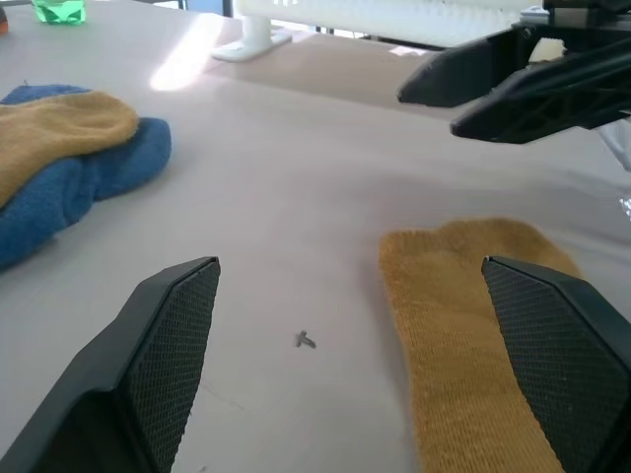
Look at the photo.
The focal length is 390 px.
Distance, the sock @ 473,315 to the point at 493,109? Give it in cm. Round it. 9 centimeters
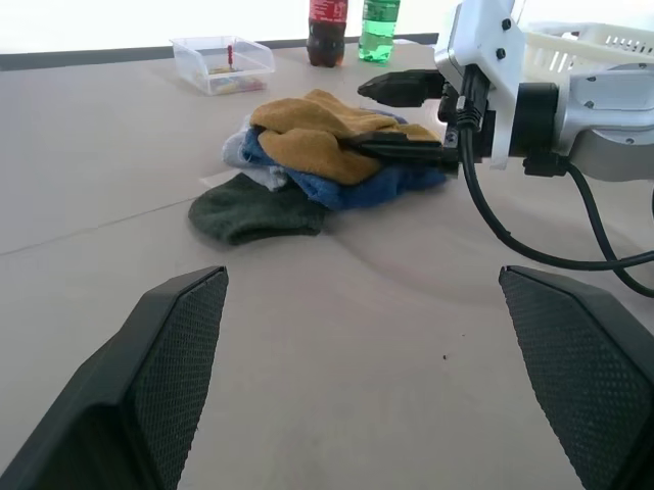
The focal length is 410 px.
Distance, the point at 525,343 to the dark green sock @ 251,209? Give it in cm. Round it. 24 centimeters
